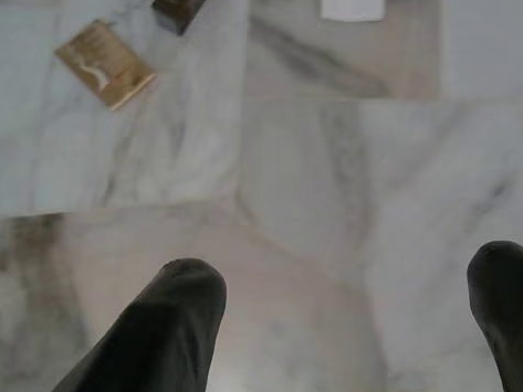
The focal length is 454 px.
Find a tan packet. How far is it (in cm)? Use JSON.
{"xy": [105, 63], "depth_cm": 70.9}
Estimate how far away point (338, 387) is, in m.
0.645
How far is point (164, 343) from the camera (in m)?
0.068
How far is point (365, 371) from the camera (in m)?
0.649
